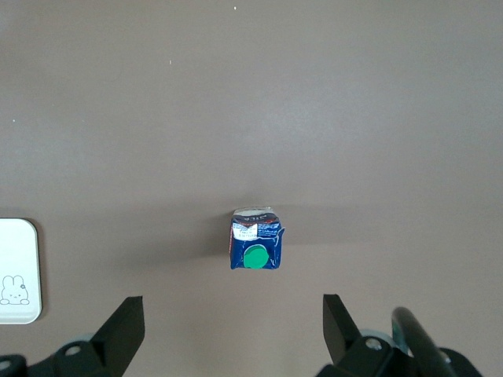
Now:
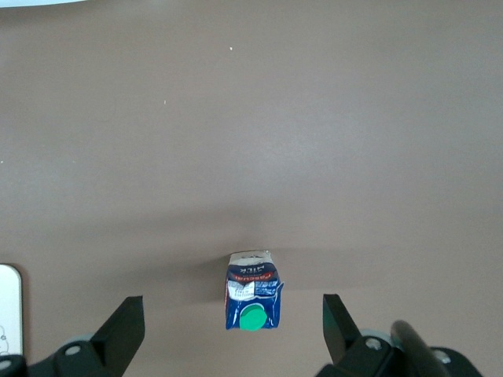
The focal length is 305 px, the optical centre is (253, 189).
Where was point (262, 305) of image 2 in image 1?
[264, 246]
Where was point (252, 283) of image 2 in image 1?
[255, 225]
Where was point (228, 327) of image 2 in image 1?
[232, 267]
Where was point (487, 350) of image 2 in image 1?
[474, 301]
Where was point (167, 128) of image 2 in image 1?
[173, 88]
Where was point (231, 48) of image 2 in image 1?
[235, 7]
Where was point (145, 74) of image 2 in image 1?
[151, 33]
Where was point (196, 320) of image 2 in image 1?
[202, 272]
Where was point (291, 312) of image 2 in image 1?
[291, 266]
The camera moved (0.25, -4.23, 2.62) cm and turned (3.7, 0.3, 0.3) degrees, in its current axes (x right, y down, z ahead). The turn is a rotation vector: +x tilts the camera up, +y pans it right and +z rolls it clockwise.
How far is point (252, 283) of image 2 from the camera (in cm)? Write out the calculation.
Match in image 1: (255, 225)
Lens distortion: small
Without the rotation = (255, 225) rotated by (-3.7, -0.3, -0.3) degrees = (254, 245)
Parallax in y = 245 − 283 = -38 px
Pixels from centre = 245 − 189 = 56 px
Depth = (focal length × move down − pixels from centre × move ahead) / parallax = (305 × (-4.23) − 56 × 2.62) / (-38) = (-1290.15 − 146.72) / (-38) = -1436.87 / (-38) = 37.8 cm
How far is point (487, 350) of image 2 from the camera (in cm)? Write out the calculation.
Match in image 1: (474, 301)
Lens distortion: small
Without the rotation = (474, 301) rotated by (-3.7, -0.3, -0.3) degrees = (478, 322)
Parallax in y = 322 − 350 = -28 px
Pixels from centre = 322 − 189 = 133 px
Depth = (focal length × move down − pixels from centre × move ahead) / parallax = (305 × (-4.23) − 133 × 2.62) / (-28) = (-1290.15 − 348.46) / (-28) = -1638.61 / (-28) = 58.5 cm
